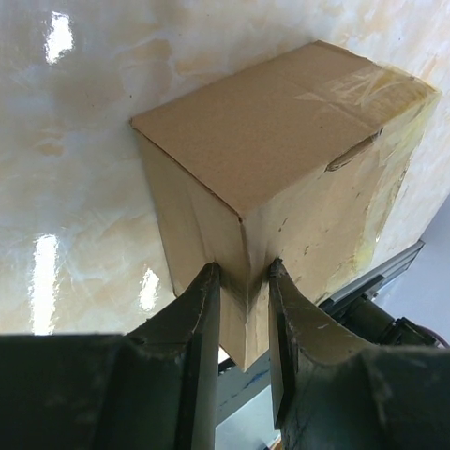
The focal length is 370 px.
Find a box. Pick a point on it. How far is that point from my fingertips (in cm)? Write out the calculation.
Where the fingertips would meet: pixel (244, 272), depth ≈ 14.9 cm
Box: pixel (279, 159), depth ≈ 11.5 cm
Forward = object depth - fingertip depth = 11.5 - 14.9 = -3.4 cm
Right of the fingertips ≈ 1.1 cm
Down from the fingertips ≈ -4.0 cm
Straight-line distance = √(forward² + right² + down²) = √((-3.4)² + 1.1² + (-4.0)²) = 5.4 cm
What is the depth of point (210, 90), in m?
0.140
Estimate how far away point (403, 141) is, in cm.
14.9
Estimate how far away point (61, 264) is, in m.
0.144
